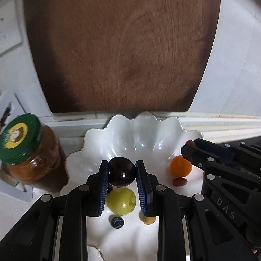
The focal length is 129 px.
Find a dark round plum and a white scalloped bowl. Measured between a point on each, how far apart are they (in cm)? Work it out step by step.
Dark round plum: at (122, 172), depth ≈ 10.9 cm
White scalloped bowl: at (144, 133), depth ≈ 27.0 cm
Offset in the image plane ≈ 5.7 cm
Depth offset = 27.0 - 10.9 = 16.1 cm
Distance = sqrt(offset in the image plane^2 + depth offset^2) = sqrt(5.7^2 + 16.1^2) = 17.1 cm
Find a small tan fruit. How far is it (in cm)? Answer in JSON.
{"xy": [148, 220], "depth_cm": 17.5}
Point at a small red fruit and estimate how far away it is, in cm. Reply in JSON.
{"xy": [180, 182], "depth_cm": 21.7}
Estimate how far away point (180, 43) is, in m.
0.13
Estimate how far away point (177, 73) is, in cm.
16.8
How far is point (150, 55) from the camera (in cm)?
14.8
